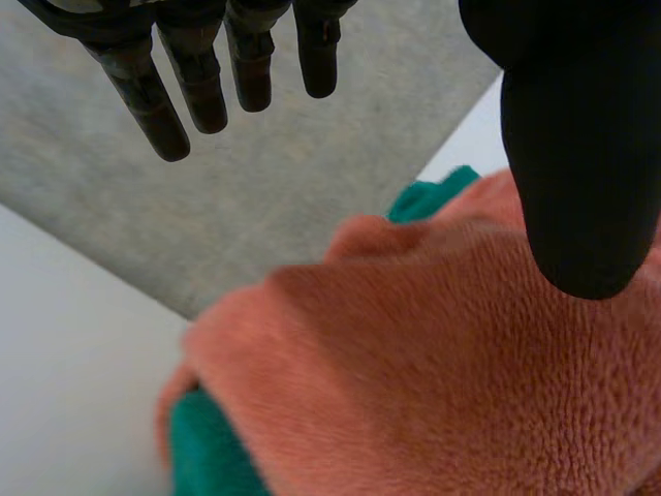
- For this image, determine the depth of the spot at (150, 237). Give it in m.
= 0.49
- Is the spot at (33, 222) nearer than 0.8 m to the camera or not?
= yes
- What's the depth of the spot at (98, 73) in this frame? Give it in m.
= 0.43
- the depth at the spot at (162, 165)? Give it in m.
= 0.47
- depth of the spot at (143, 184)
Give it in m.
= 0.47
